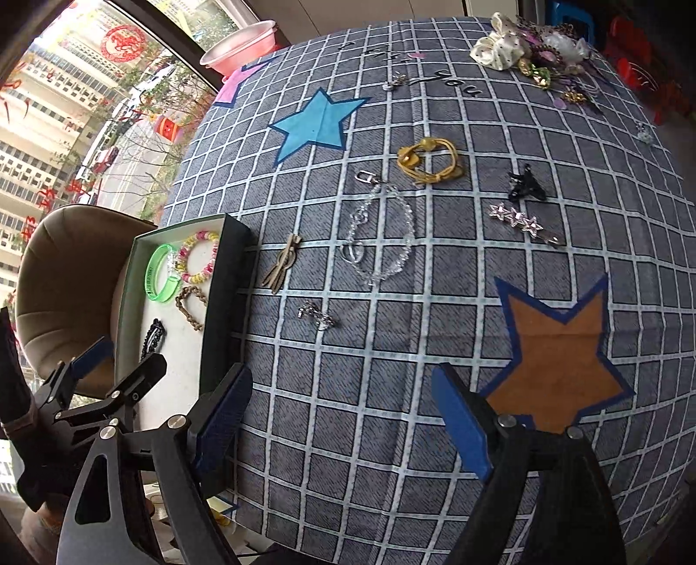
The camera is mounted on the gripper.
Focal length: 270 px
- Give the depth of the star clip seen at (518, 222) relative to the camera. Answer in cm. A rough figure will do.
- 16 centimetres
- Looking at this photo, what's the depth of the surface at (192, 295)? Answer in cm. A rough figure will do.
- 27 centimetres
- How far away does the black beaded hair clip seen at (153, 337) sit from the point where this was shot? Answer in cm. A rough figure will do.
- 27 centimetres
- In the actual world, the orange star seen at (561, 365) is how far from the surface at (166, 377)? Answer in cm. A rough figure will do.
- 39 centimetres
- Depth of the surface at (515, 387) from the viewer? Answer in cm. A rough figure will do.
- 15 centimetres
- Would you say the orange star seen at (561, 365) or the surface at (216, 355) is farther from the camera?
- the surface at (216, 355)
- Please report the distance between the lens and the surface at (395, 357). Answer in cm. A rough figure will do.
- 18 centimetres
